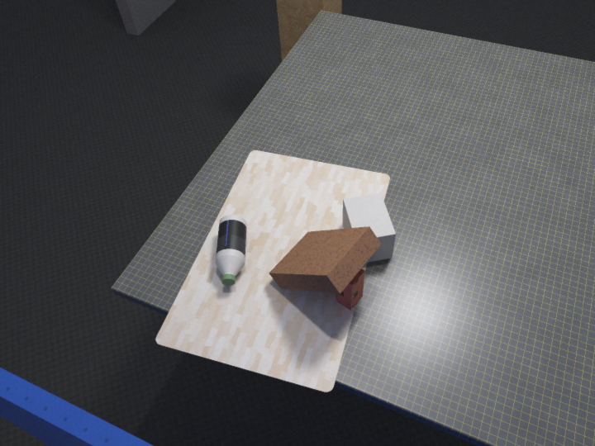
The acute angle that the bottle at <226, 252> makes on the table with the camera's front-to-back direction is 3 deg.
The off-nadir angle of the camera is 38 deg.
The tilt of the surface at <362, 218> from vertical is 90 deg.
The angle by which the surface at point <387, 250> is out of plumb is 0 deg.
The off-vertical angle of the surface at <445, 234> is 90 deg.
